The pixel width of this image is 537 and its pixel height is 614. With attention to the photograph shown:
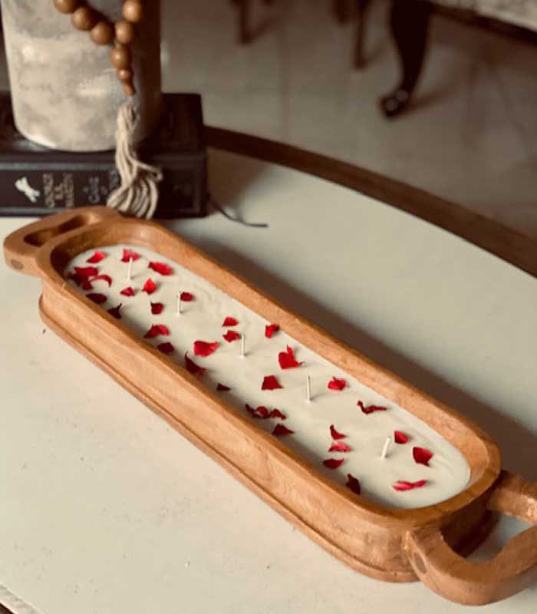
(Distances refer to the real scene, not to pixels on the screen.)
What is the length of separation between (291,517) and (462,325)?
292mm

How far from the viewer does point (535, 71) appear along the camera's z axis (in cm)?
236

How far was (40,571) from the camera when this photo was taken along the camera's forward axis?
2.12ft

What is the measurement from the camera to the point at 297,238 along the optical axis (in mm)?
997

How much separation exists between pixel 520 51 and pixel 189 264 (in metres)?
1.80

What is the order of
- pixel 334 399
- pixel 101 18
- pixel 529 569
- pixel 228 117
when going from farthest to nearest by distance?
pixel 228 117 > pixel 101 18 > pixel 334 399 > pixel 529 569

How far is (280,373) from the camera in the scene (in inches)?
30.4

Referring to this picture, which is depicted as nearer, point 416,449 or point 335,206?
point 416,449

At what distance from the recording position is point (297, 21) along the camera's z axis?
8.38ft

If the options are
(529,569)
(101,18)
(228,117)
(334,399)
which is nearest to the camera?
(529,569)

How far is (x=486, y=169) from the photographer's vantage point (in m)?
1.99

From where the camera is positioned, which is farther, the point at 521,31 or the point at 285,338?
the point at 521,31

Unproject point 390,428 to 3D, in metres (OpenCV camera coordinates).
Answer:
(0.09, 0.09, 0.72)

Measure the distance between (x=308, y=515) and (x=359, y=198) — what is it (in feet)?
1.56

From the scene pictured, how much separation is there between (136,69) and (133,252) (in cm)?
19

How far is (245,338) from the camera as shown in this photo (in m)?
0.80

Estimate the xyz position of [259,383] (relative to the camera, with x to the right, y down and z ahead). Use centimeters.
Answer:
(-1, 6, 76)

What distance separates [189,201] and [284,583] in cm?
46

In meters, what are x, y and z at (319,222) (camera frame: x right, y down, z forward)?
(0.05, -0.09, 1.02)

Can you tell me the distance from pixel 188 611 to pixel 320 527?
0.34ft

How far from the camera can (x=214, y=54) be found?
2.38 meters

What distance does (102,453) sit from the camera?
74 centimetres

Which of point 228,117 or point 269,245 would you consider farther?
point 228,117
